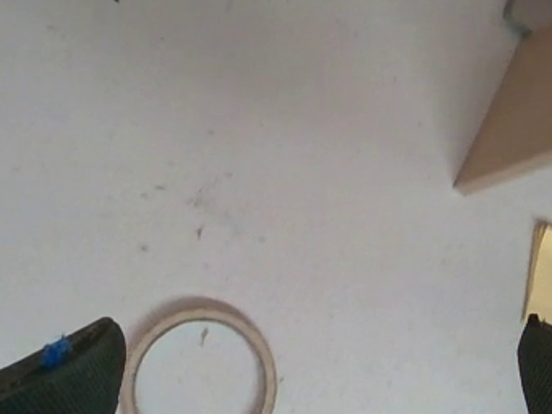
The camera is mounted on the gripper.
> distance camera the spot at (x=387, y=62)
18.2 inches
> Does the spot at (x=274, y=0) sit beyond the 40 inches mark from the camera? Yes or no?
no
> Ranking the spot at (x=31, y=99) and the spot at (x=538, y=29) by distance from the camera, which comes out farther?
the spot at (x=538, y=29)
